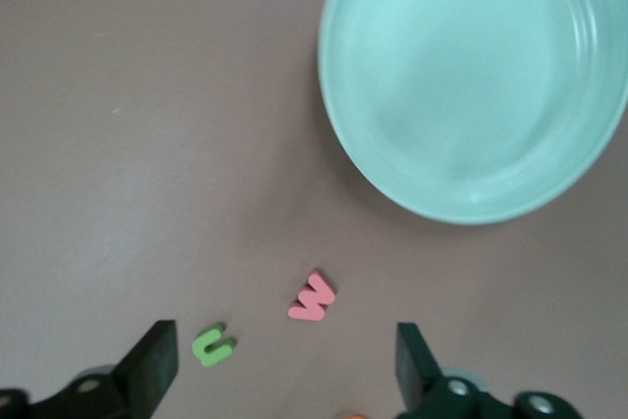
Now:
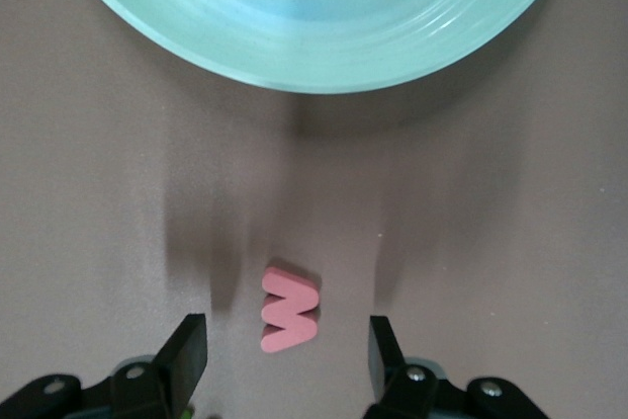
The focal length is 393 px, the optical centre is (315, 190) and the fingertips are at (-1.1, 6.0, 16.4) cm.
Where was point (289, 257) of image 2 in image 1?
[329, 271]
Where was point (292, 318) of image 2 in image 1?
[313, 304]
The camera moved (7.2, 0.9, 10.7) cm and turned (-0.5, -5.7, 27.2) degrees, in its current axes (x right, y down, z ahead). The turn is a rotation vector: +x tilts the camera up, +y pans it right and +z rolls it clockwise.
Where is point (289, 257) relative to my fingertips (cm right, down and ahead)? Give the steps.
In image 1: (329, 271)
Lens distortion: small
Without the rotation = (329, 271) rotated by (0.5, 5.7, -27.2) degrees = (402, 244)
Shift in x = 402 − 289 = 113 px
Pixels from centre = 402 − 315 = 87 px
Depth = (focal length × move right − pixels from centre × move ahead) ÷ shift = (393 × 7.2 − 87 × 10.7) ÷ 113 = (2829.6 − 930.9) ÷ 113 = 1898.7 ÷ 113 = 16.8 cm
Right of the camera = (x − centre x) × depth ÷ focal length = (289 − 315) × 16.8 ÷ 393 = -1.1 cm
Down from the camera = (y − centre y) × depth ÷ focal length = (257 − 190) × 16.8 ÷ 393 = 2.9 cm
Offset = (right, down, depth) − fingertips = (-1.1, 2.9, 16.8) − (-1.1, 6.0, 16.4) = (0.0, -3.1, 0.4) cm
Would the fingertips close on that exact spot? no
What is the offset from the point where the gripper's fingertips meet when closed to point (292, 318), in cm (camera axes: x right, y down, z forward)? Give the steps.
In image 1: (313, 304)
Lens distortion: small
Without the rotation = (313, 304) rotated by (0.5, 5.7, -27.2) degrees = (403, 281)
Shift in x = 403 − 292 = 111 px
Pixels from centre = 403 − 315 = 88 px
Depth = (focal length × move right − pixels from centre × move ahead) ÷ shift = (393 × 7.2 − 88 × 10.7) ÷ 111 = (2829.6 − 941.6) ÷ 111 = 1888 ÷ 111 = 17.0 cm
Right of the camera = (x − centre x) × depth ÷ focal length = (292 − 315) × 17.0 ÷ 393 = -1.0 cm
Down from the camera = (y − centre y) × depth ÷ focal length = (318 − 190) × 17.0 ÷ 393 = 5.5 cm
Offset = (right, down, depth) − fingertips = (-1.0, 5.5, 17.0) − (-1.1, 6.0, 16.4) = (0.1, -0.5, 0.6) cm
Would the fingertips close on that exact spot? maybe
